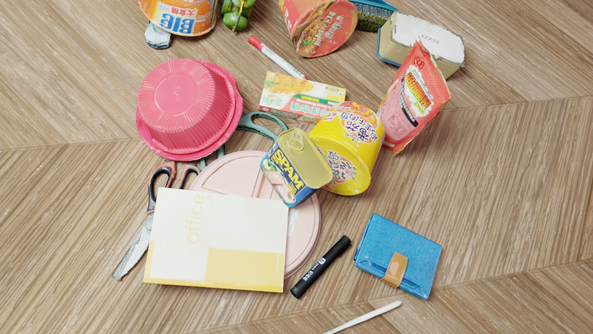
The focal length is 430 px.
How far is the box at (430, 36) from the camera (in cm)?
85.4
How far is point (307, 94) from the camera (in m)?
0.790
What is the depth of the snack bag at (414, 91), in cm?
72.4
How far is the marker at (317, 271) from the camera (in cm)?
69.3
